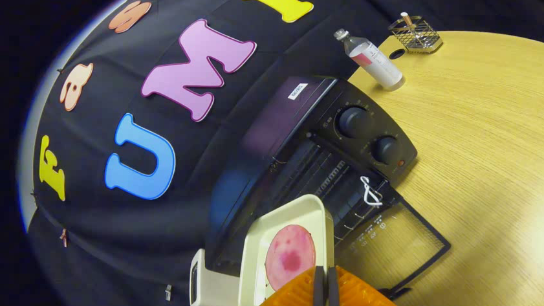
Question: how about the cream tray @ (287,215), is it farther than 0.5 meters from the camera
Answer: no

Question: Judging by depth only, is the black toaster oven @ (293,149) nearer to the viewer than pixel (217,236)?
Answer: yes

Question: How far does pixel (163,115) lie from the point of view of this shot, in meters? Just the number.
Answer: 0.672

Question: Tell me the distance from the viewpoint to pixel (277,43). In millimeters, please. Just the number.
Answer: 662

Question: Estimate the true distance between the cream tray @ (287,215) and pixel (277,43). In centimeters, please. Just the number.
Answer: 69.2

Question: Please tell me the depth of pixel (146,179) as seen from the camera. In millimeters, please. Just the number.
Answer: 717

